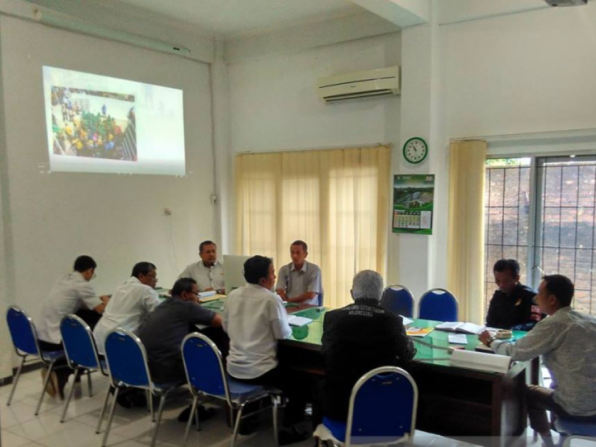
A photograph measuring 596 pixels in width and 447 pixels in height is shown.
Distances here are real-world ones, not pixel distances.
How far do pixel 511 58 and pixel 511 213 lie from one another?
4.81ft

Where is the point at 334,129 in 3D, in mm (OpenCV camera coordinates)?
(432, -1110, 5713)

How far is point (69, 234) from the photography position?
499 centimetres

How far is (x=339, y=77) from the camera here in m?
5.42

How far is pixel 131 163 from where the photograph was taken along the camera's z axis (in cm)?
555

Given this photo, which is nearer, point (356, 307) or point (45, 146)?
point (356, 307)

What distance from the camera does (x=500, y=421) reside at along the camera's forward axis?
101 inches

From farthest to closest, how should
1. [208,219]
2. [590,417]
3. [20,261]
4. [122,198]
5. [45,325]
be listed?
[208,219], [122,198], [20,261], [45,325], [590,417]

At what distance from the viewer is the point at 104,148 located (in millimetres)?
5286

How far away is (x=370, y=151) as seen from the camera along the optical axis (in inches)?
210

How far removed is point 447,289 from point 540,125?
1.79 metres

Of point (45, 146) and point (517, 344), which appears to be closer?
point (517, 344)

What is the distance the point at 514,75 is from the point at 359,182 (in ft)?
6.23

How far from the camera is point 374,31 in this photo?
17.1ft

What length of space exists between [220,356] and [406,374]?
1115mm

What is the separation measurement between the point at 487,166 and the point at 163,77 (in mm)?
3856

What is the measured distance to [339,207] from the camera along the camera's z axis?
5.62m

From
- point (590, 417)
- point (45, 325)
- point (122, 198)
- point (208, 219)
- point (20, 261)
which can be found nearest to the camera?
point (590, 417)

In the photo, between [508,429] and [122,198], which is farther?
[122,198]

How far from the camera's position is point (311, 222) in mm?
5857

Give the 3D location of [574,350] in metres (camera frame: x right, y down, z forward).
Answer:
(1.45, 0.66, 2.48)

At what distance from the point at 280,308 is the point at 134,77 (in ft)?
12.2

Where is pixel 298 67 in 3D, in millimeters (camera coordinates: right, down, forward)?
(8, -1920, 5936)
